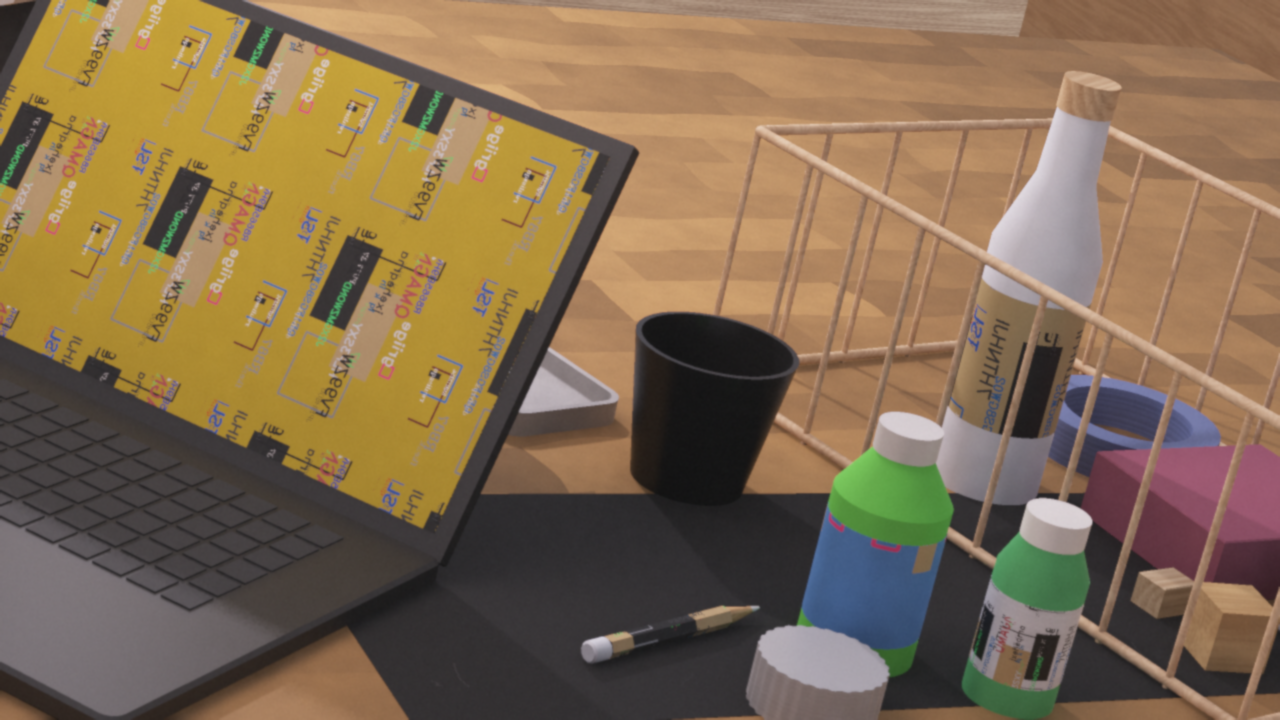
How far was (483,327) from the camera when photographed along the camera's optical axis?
1.306m

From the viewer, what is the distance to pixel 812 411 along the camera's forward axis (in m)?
1.528

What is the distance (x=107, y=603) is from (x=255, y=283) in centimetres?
22.5

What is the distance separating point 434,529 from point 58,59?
0.335 metres

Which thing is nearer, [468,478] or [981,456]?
[468,478]

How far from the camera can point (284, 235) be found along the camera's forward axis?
135.5 centimetres

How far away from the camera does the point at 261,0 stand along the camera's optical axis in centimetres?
213.6

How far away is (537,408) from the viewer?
1497 millimetres

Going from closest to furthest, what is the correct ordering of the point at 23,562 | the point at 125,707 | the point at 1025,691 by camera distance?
the point at 125,707 < the point at 23,562 < the point at 1025,691

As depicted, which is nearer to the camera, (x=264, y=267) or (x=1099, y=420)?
(x=264, y=267)

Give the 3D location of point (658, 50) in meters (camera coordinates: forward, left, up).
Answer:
(2.239, -0.015, 0.246)

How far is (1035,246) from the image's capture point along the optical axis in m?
1.464

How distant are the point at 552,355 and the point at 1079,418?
0.991 feet

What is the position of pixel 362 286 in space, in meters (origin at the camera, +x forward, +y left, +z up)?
(1.333, 0.131, 0.035)

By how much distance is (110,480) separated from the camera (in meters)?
1.288

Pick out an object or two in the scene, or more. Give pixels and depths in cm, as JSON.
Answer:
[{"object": "cap", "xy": [815, 676], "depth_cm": 122.4}, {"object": "cup", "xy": [701, 410], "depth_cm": 140.1}]

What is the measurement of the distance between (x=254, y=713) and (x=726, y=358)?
407mm

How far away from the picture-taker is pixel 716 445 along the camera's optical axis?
1.411 meters
